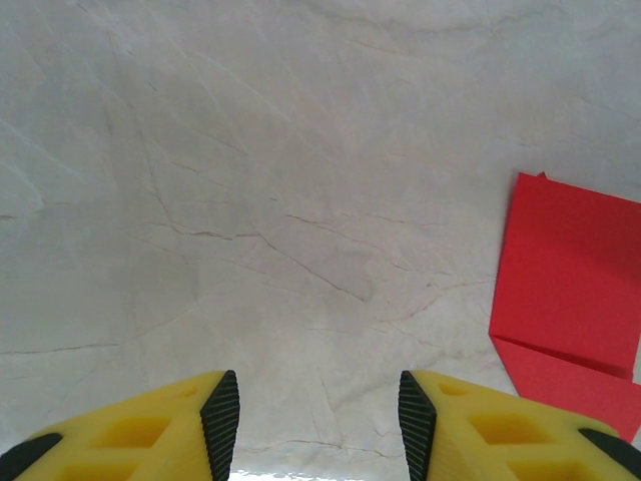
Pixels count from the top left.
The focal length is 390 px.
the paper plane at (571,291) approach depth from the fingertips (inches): 4.9
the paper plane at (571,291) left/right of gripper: right
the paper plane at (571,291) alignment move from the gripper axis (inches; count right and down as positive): [5.9, 2.1]
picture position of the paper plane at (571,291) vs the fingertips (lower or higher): higher
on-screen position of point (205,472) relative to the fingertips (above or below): below
